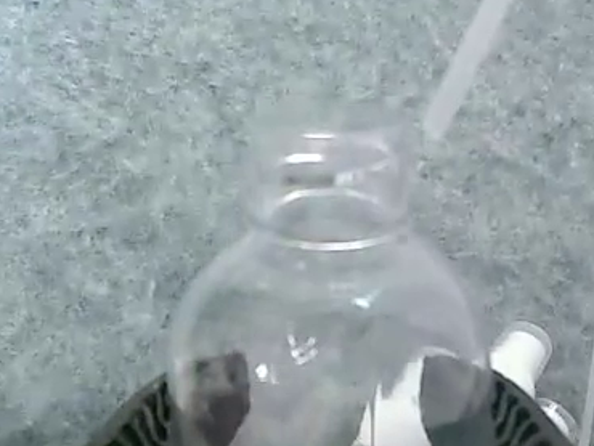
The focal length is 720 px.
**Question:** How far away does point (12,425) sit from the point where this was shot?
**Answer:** about 21.0 cm

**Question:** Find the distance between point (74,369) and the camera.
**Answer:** about 21.8 cm

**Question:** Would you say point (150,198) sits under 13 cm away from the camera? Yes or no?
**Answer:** no

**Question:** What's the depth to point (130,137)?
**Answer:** about 25.7 cm

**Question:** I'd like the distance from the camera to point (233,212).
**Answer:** about 24.3 cm

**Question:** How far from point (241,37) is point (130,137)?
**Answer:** about 5.8 cm

